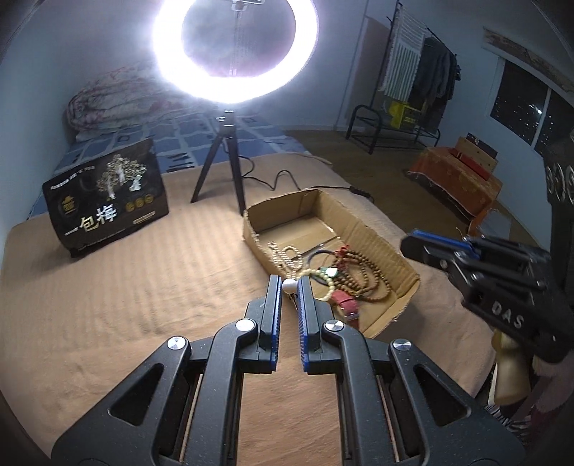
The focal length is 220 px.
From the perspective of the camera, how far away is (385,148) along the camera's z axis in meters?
2.00

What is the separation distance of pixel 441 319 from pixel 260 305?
1.249 ft

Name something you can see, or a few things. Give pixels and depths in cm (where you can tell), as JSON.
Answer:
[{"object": "red watch strap", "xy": [346, 303], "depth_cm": 24.1}, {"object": "black tripod", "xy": [234, 157], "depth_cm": 38.4}, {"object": "open cardboard box", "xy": [380, 238], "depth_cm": 34.2}, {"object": "black printed bag", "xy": [108, 201], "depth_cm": 28.6}, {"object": "pearl necklace", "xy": [285, 255]}, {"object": "white pearl earring", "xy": [289, 286], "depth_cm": 12.0}]

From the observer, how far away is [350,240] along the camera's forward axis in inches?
15.37

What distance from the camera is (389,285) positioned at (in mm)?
331

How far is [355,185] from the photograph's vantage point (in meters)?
1.30

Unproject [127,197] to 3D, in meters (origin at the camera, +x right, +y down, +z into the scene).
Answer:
(-0.278, -0.050, 0.310)

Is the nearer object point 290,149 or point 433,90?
point 290,149

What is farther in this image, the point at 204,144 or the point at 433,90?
the point at 433,90

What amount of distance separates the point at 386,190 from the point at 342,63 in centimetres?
131.4

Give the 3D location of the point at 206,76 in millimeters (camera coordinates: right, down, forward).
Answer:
(-126, -232, 268)

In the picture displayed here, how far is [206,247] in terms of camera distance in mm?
351

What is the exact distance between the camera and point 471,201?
3.730 ft

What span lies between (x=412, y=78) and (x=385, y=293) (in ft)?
7.30

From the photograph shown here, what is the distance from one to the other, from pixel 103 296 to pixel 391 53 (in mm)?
2181

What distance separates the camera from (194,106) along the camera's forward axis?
914 millimetres

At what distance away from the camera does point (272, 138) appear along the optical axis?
792 mm

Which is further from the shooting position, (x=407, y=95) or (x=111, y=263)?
(x=407, y=95)
